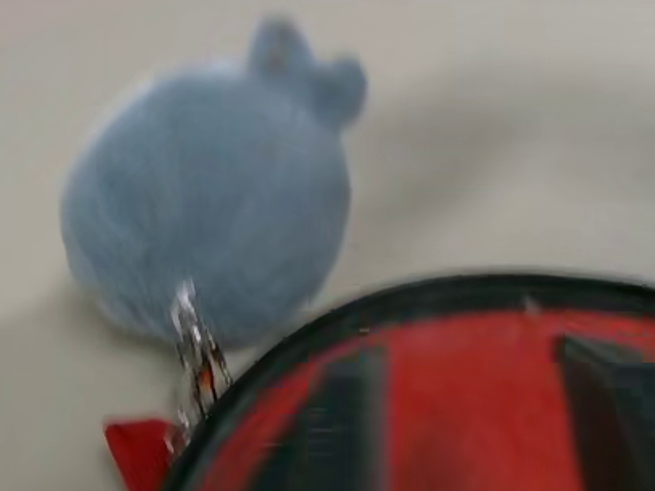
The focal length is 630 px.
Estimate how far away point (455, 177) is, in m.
0.282
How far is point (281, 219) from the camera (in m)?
0.175
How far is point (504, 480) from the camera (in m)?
0.141
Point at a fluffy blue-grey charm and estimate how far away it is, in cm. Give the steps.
Position in the image: (212, 185)
Endpoints: (138, 96), (323, 281)
Size in the image = sqrt((323 - 138)^2 + (281 - 96)^2) = 262 px
Real size ≈ 7.1 cm
Depth = focal length * real size / size in the image = 630 * 7.1 / 262 = 17.1 cm
